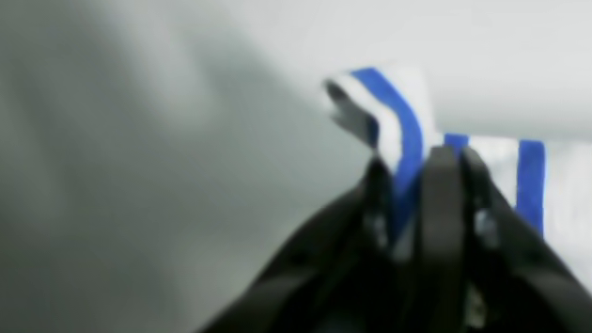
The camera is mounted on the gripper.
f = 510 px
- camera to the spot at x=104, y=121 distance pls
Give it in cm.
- 26.4 cm
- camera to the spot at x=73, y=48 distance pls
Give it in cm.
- 27.6 cm
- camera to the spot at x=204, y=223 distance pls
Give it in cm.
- 23.4 cm
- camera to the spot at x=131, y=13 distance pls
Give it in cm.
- 26.2 cm
